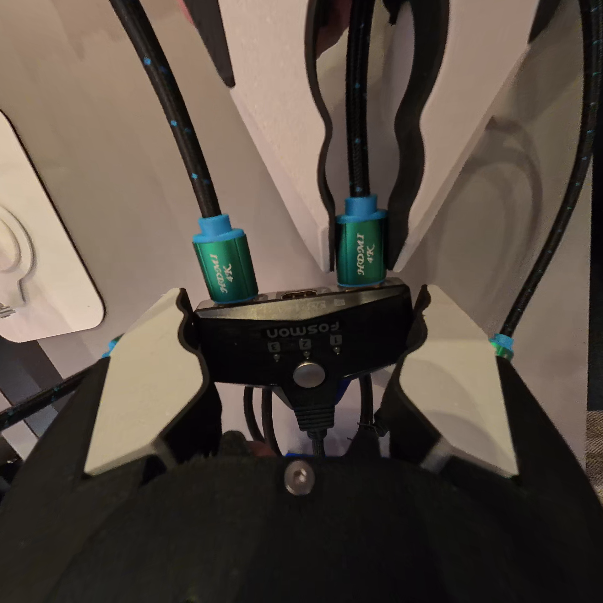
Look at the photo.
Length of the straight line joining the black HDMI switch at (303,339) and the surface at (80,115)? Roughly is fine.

about 29 centimetres

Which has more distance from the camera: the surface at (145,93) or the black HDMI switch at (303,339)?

the surface at (145,93)

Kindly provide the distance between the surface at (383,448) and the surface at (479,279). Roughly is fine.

about 21 centimetres

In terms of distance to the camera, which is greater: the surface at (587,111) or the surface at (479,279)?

the surface at (479,279)

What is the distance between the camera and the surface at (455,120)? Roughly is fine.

about 7 centimetres

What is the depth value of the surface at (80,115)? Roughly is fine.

about 22 centimetres

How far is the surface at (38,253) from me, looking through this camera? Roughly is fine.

about 27 centimetres

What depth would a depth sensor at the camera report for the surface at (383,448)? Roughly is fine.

about 29 centimetres

